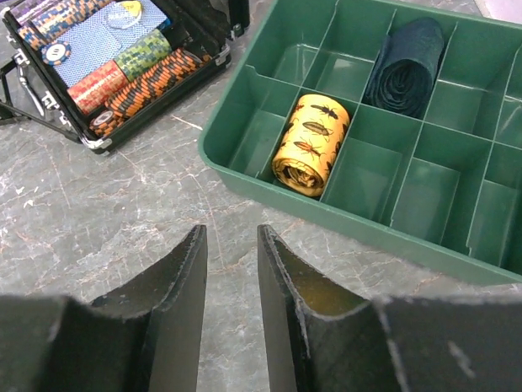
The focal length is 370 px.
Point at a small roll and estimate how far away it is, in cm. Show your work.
Position in the image: (317, 126)
Endpoints: (284, 133), (337, 154)
Size in pixels = sqrt((337 - 284)^2 + (154 - 133)^2) = 57 px
Physical size ≈ 5.1 cm
Depth = focal length * physical size / size in pixels = 370 * 5.1 / 57 = 33.1 cm
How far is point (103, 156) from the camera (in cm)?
44.7
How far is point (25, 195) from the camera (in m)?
0.444
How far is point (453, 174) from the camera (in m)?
0.373
